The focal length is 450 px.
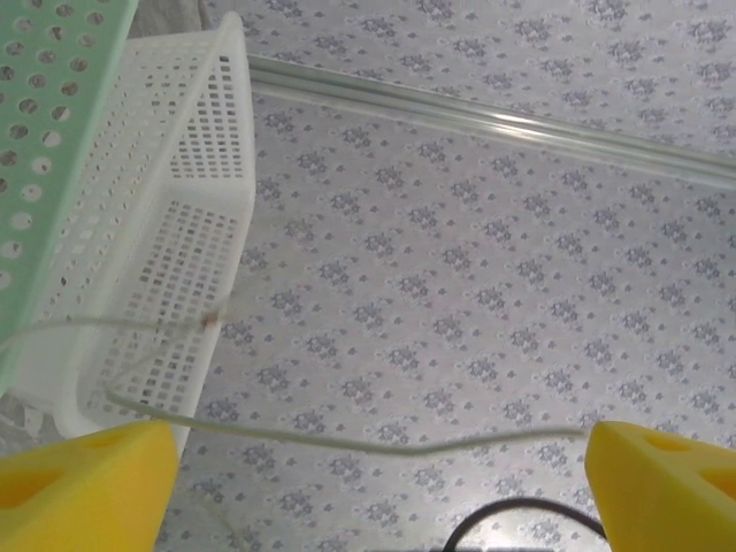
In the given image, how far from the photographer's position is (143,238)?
0.49 metres

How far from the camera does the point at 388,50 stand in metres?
0.65

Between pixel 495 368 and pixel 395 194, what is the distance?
32.6cm

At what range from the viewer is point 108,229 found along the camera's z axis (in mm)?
248

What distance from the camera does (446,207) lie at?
2.479ft

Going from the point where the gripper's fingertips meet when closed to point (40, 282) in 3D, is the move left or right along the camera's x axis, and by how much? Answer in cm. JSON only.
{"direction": "left", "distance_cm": 15.8}

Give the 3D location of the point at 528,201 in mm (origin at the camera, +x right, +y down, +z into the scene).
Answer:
(266, -129, 774)

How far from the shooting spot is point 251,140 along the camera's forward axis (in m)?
0.51

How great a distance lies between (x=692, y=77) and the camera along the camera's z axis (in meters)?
0.62

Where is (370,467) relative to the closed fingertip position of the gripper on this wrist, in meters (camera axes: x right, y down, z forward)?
(-0.005, 0.253, 0.587)

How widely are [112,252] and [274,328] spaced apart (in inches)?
18.35

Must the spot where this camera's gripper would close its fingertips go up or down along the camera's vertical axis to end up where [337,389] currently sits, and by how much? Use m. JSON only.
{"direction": "down", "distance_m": 0.137}

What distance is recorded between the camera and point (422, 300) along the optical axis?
2.388 ft

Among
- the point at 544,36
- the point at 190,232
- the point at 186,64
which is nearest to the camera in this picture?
the point at 186,64

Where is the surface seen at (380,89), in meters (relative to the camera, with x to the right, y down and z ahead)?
(0.011, -0.308, 0.739)

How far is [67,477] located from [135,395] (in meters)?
0.41

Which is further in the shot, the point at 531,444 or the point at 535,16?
the point at 531,444

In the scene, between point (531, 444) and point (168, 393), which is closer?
point (168, 393)

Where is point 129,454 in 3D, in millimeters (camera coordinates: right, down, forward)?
(-43, 31, 78)

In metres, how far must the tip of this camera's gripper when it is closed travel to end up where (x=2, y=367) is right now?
0.19

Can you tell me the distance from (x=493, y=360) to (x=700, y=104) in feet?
1.63

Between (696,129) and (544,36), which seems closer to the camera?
(544,36)

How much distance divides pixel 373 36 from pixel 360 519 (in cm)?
70.0

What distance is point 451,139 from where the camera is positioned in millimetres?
773

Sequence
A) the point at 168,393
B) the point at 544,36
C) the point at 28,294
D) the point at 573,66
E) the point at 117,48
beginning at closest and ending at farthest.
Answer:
the point at 28,294 → the point at 117,48 → the point at 168,393 → the point at 544,36 → the point at 573,66

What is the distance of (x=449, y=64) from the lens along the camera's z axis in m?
0.67

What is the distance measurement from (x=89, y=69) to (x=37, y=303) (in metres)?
0.12
